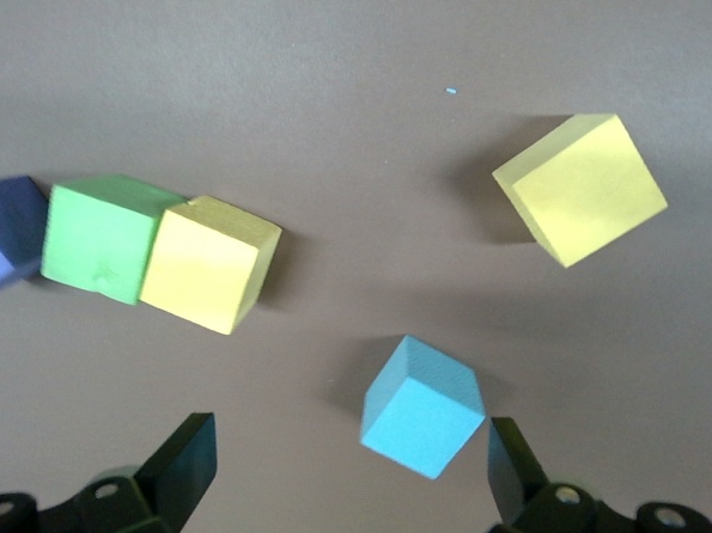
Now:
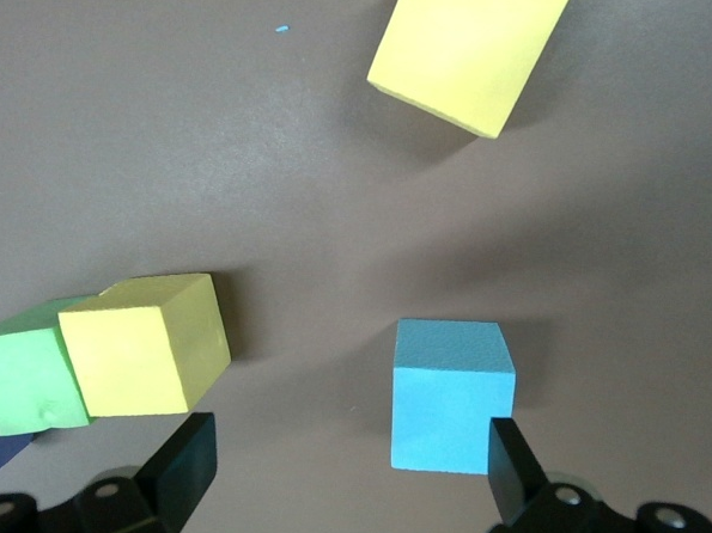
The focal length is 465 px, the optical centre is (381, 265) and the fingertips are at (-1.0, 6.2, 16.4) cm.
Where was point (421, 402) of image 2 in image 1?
[410, 407]
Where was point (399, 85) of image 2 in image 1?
[531, 204]
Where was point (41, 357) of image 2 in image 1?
[126, 235]
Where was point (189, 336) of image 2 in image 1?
[255, 276]
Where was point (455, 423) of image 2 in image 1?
[428, 433]
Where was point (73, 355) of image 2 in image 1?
[158, 247]
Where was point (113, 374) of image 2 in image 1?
[183, 279]
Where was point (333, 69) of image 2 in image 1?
[467, 140]
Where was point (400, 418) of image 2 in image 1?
[387, 412]
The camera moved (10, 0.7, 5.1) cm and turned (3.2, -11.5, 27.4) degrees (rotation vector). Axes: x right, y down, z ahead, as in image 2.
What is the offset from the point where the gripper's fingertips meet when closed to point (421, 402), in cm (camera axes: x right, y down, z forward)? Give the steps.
Same point in image 1: (410, 407)
Lens distortion: small
With the camera's turn undone = (410, 407) rotated by (-3.2, 11.5, -27.4) degrees = (578, 388)
Shift in x = 578 - 421 = 157 px
Pixels from centre = 578 - 381 = 197 px
Depth = (focal length * move right - pixels from centre * move ahead) / shift = (465 * 10 - 197 * 5.1) / 157 = (4650 - 1004.7) / 157 = 3645.3 / 157 = 23.2 cm
Right of the camera = (x - centre x) * depth / focal length = (421 - 381) * 23.2 / 465 = 2.0 cm
Down from the camera = (y - centre y) * depth / focal length = (402 - 265) * 23.2 / 465 = 6.8 cm
From the fingertips = (right, down, depth) - fingertips = (2.0, 6.8, 23.2) - (-1.0, 6.2, 16.4) = (3.0, 0.6, 6.8) cm
Between the fingers? no
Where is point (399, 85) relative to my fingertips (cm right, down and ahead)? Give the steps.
Same point in image 1: (531, 204)
Lens distortion: small
With the camera's turn undone = (531, 204) rotated by (-3.2, 11.5, -27.4) degrees = (593, 136)
Shift in x = 593 - 399 = 194 px
Pixels from centre = 593 - 381 = 212 px
Depth = (focal length * move right - pixels from centre * move ahead) / shift = (465 * 10 - 212 * 5.1) / 194 = (4650 - 1081.2) / 194 = 3568.8 / 194 = 18.4 cm
Right of the camera = (x - centre x) * depth / focal length = (399 - 381) * 18.4 / 465 = 0.7 cm
Down from the camera = (y - centre y) * depth / focal length = (85 - 265) * 18.4 / 465 = -7.1 cm
From the fingertips = (right, down, depth) - fingertips = (0.7, -7.1, 18.4) - (-1.0, 6.2, 16.4) = (1.7, -13.3, 2.0) cm
Between the fingers? no
